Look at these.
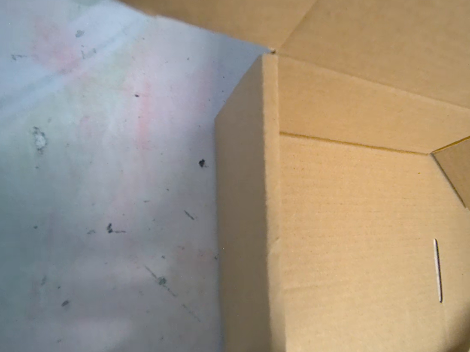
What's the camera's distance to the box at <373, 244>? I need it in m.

Close to 0.151 metres.

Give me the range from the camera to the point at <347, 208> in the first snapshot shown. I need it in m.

0.149 metres from the camera.

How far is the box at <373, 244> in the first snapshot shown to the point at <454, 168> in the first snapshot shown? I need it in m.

Approximately 0.087 metres.

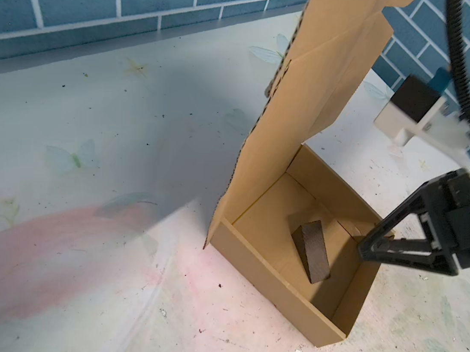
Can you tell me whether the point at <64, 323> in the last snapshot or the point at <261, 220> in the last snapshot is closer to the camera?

The closer one is the point at <64, 323> in the last snapshot.

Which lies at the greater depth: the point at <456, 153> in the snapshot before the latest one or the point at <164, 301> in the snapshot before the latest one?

It would be the point at <456, 153> in the snapshot before the latest one.

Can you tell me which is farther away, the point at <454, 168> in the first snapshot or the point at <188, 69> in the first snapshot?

I think the point at <454, 168> in the first snapshot.

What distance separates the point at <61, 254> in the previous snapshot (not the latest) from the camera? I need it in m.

Roughly 0.107 metres from the viewpoint.

